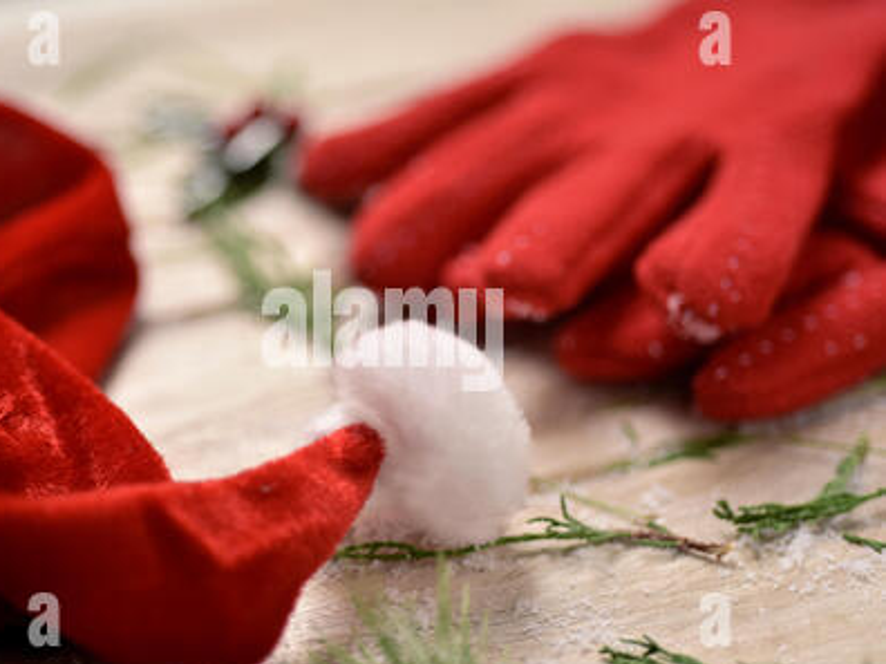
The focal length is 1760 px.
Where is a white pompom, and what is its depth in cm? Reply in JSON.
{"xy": [432, 434], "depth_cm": 37.6}
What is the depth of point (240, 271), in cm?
50.7
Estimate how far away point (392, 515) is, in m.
0.393
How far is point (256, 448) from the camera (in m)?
0.436
